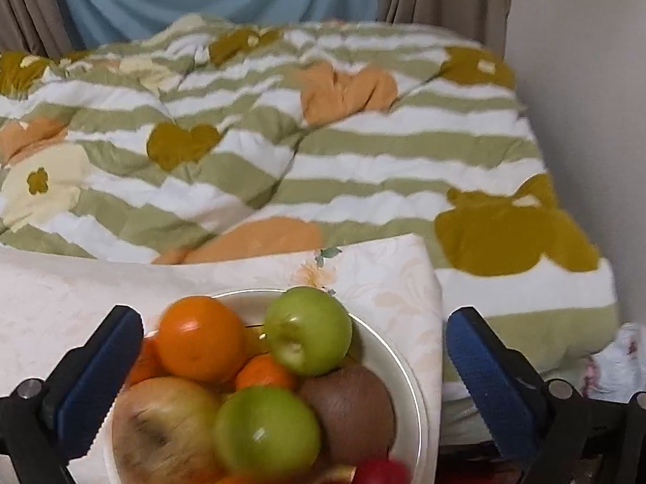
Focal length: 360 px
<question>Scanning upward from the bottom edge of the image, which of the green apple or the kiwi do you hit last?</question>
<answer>the green apple</answer>
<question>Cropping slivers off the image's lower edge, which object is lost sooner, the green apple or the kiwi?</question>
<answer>the kiwi</answer>
